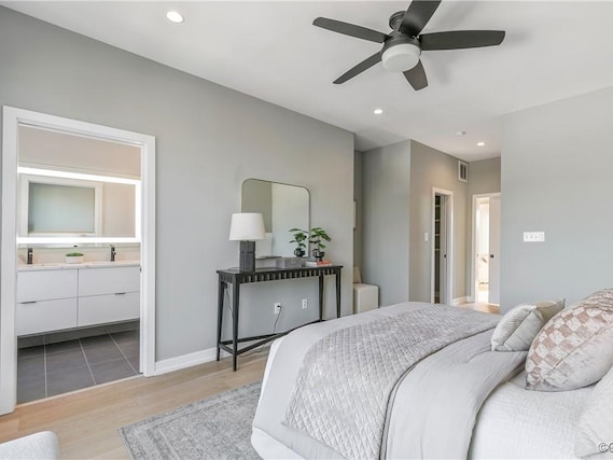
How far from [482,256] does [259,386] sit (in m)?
6.69

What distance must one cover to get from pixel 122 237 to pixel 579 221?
5.43 m

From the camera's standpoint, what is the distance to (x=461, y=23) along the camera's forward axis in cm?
216

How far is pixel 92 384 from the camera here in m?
2.67

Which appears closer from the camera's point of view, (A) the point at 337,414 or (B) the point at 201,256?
(A) the point at 337,414

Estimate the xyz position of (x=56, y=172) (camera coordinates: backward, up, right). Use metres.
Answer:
(-4.01, 0.68, -2.98)

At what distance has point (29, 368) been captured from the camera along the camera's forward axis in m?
2.97

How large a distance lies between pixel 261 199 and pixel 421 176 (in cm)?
280

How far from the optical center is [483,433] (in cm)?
101

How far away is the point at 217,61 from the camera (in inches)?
110

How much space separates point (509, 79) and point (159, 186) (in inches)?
130

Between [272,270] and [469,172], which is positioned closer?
[272,270]

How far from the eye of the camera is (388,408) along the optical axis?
3.84 ft

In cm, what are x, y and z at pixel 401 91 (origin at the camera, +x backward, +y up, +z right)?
(-321, 139, 96)

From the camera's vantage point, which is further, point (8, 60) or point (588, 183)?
point (588, 183)

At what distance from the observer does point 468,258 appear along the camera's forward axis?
234 inches

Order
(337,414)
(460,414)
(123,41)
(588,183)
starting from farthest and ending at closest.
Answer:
(588,183) → (123,41) → (337,414) → (460,414)

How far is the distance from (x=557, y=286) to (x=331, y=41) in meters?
3.33

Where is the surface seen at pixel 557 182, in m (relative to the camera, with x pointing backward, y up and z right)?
(-3.35, 0.51, 2.69)

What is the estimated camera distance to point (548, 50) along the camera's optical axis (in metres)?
2.44

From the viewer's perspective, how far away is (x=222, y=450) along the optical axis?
1758mm

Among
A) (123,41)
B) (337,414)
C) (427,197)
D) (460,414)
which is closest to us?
(460,414)

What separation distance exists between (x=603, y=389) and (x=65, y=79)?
3.43 metres
